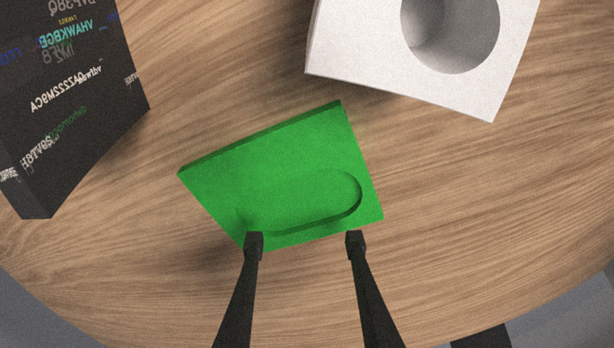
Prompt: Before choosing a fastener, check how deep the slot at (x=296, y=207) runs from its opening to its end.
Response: 0.6 centimetres

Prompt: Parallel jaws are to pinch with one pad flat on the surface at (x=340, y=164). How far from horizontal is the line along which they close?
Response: 90 deg

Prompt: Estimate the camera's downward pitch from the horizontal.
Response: 53 deg

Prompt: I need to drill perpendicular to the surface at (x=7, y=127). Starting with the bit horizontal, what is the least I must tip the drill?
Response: 0 deg

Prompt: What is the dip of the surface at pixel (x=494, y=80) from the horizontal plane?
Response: 0 deg

